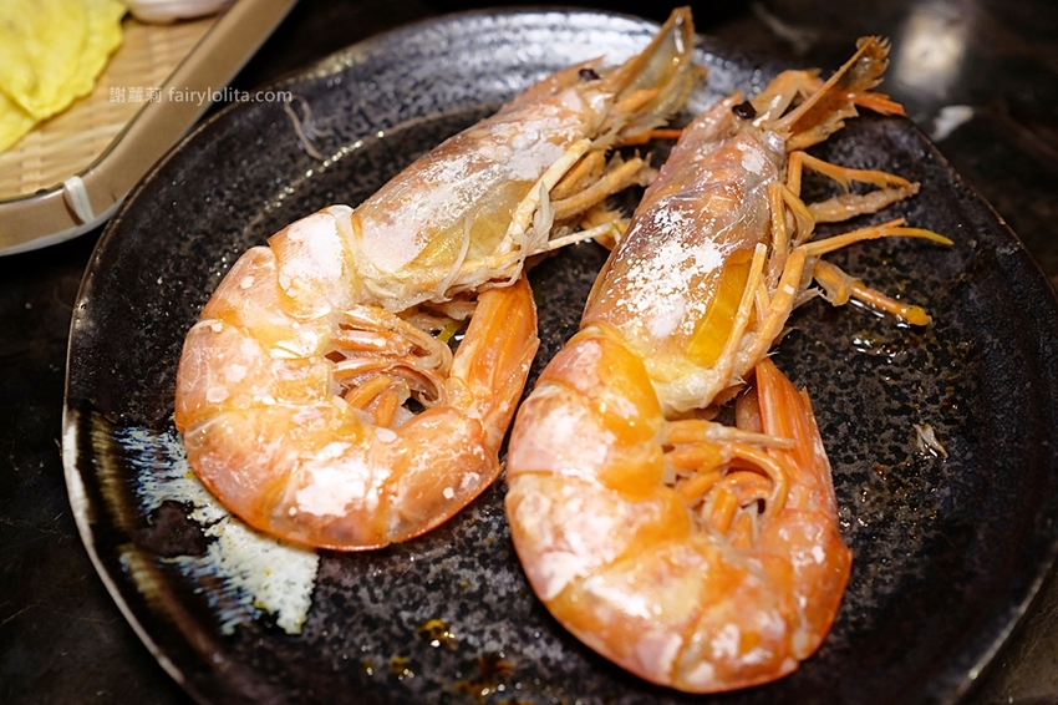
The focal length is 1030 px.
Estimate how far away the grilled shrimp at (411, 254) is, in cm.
21.7
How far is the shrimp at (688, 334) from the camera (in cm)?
20.6
